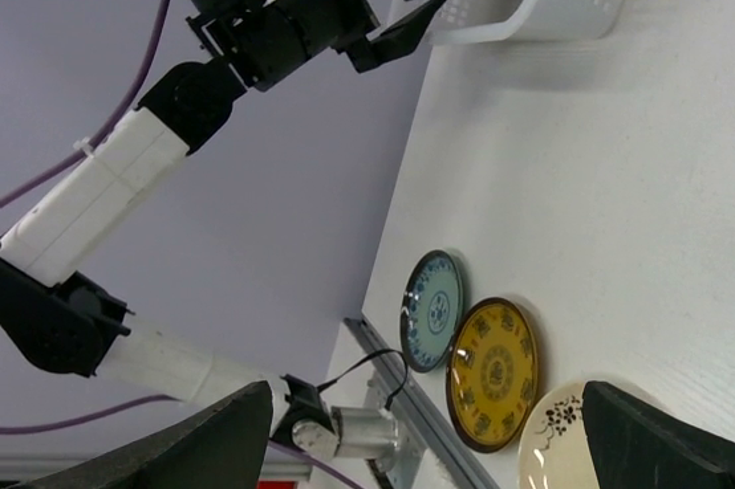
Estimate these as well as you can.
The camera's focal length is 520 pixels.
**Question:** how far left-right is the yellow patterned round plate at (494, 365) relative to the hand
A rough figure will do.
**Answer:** 7 cm to the right

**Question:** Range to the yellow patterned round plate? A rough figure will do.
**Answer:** approx. 52 cm

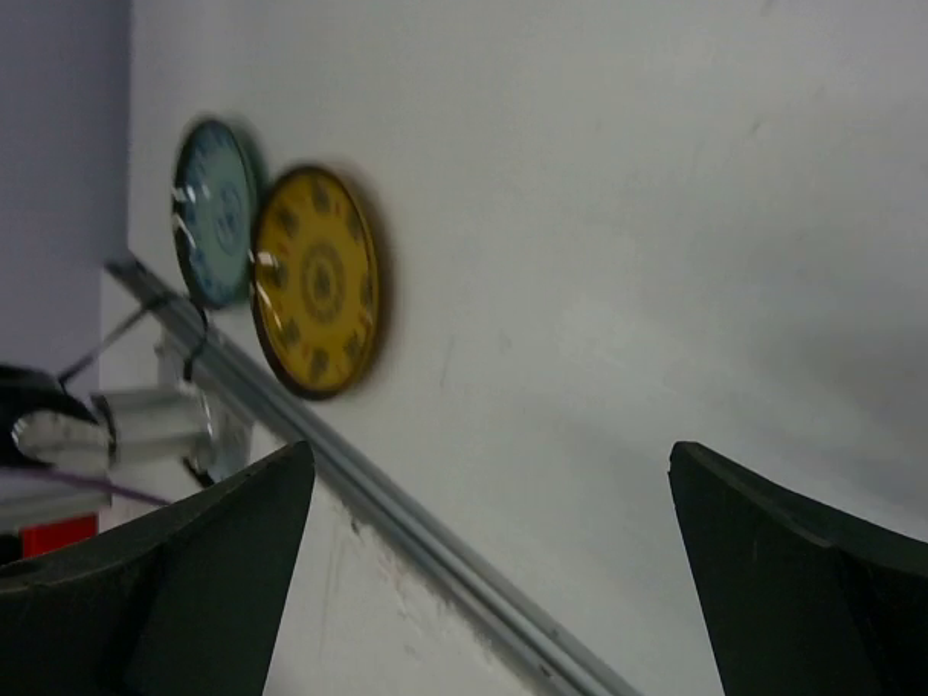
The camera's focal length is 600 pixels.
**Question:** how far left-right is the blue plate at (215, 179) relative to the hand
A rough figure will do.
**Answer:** 22 cm to the left

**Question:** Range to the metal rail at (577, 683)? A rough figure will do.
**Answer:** approx. 28 cm

